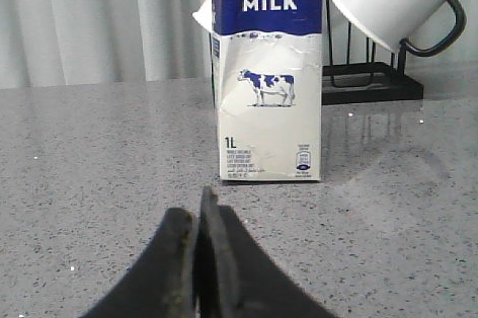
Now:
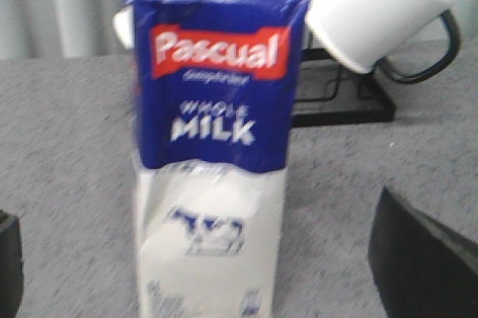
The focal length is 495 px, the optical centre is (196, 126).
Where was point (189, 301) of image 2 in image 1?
[256, 155]
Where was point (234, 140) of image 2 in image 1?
[284, 8]
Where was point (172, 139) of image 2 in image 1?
[243, 11]
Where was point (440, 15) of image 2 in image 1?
out of view
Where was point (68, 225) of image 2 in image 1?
[160, 151]
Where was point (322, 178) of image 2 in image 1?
[362, 125]
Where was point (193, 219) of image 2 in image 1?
[259, 75]
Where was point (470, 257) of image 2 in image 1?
on the gripper
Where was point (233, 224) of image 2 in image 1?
[286, 80]
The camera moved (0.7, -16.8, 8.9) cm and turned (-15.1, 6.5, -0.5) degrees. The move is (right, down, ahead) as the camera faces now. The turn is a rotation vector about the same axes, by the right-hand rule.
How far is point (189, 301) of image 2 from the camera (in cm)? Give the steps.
Match in image 1: (256, 155)
Lens distortion: small
Without the rotation = (256, 155) rotated by (15.1, -6.5, 0.5) degrees = (200, 23)
Disparity in y = 23 - 301 = -278 px
Pixels from centre = 23 - 126 = -103 px
Depth = (focal length * move down - pixels from centre * move ahead) / disparity = (495 * (-16.8) - (-103) * 8.9) / (-278) = (-8316 - (-916.7)) / (-278) = -7399.3 / (-278) = 26.6 cm
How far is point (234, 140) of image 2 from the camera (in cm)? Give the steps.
Match in image 1: (284, 8)
Lens distortion: small
Without the rotation = (284, 8) rotated by (15.1, -6.5, 0.5) degrees = (235, -139)
Disparity in y = -139 - 140 = -279 px
Pixels from centre = -139 - 126 = -265 px
Depth = (focal length * move down - pixels from centre * move ahead) / disparity = (495 * (-16.8) - (-265) * 8.9) / (-279) = (-8316 - (-2358.5)) / (-279) = -5957.5 / (-279) = 21.4 cm
